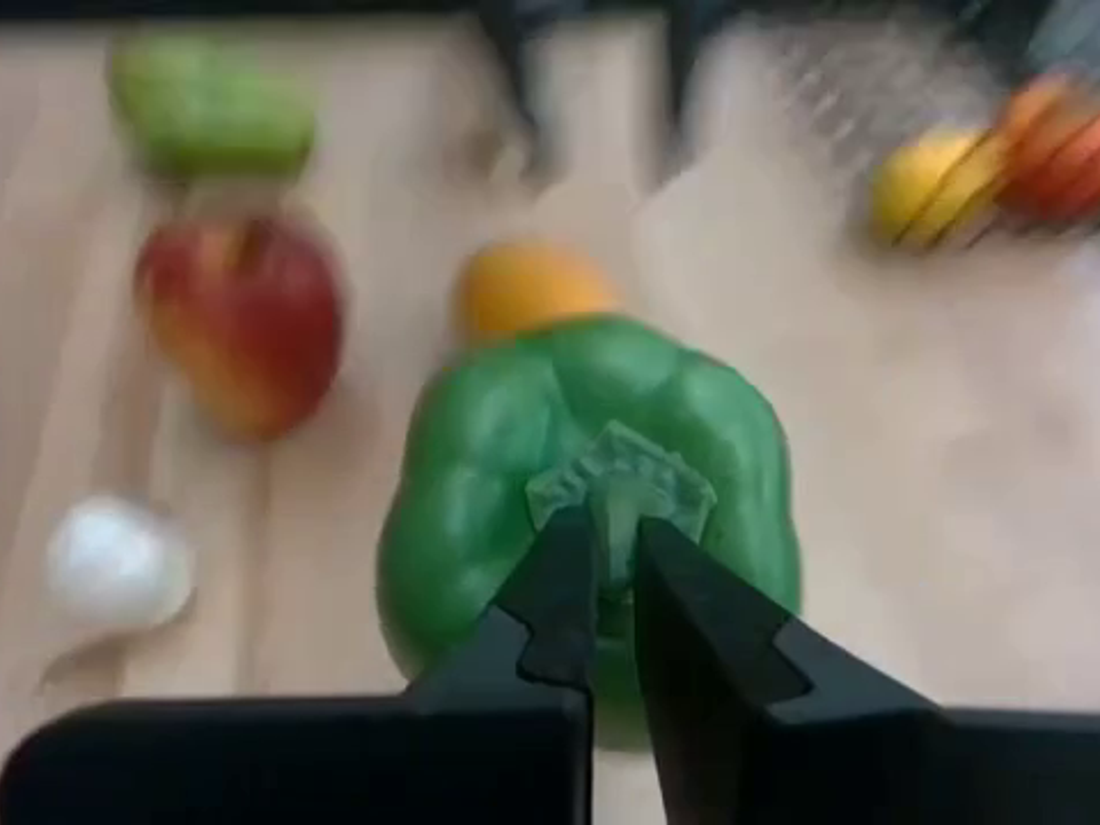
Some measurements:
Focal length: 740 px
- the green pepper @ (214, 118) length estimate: 0.093 m
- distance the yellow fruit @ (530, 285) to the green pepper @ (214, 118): 0.204 m
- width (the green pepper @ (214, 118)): 0.065 m
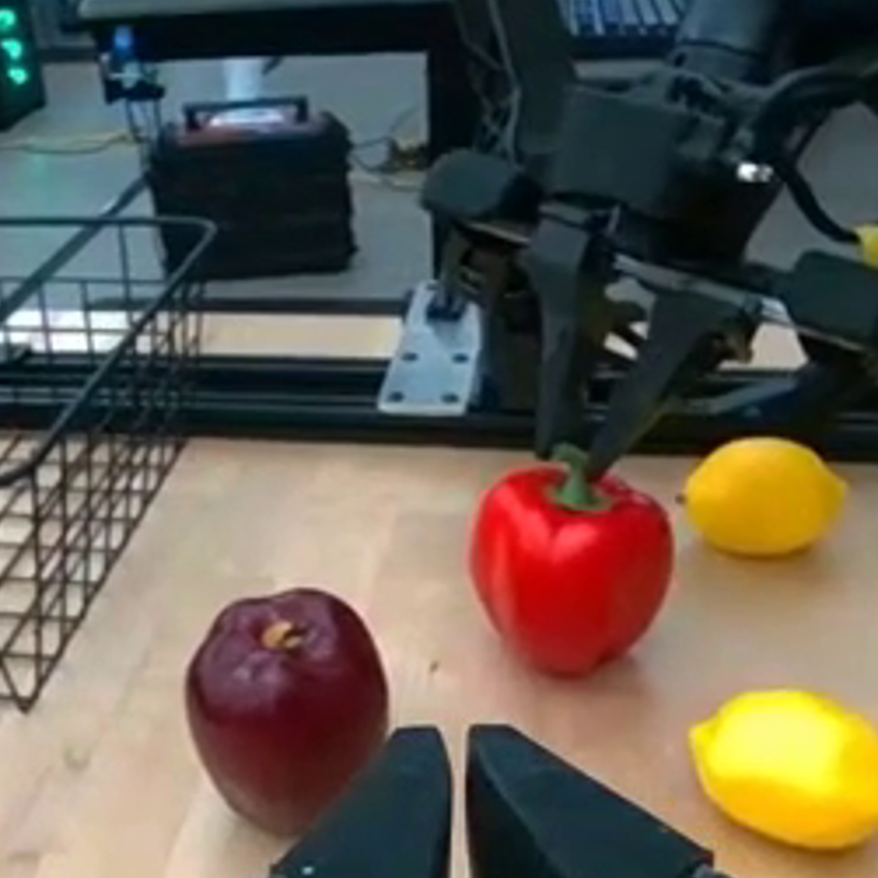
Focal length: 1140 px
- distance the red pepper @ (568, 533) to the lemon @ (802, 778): 0.123 m
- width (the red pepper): 0.079 m
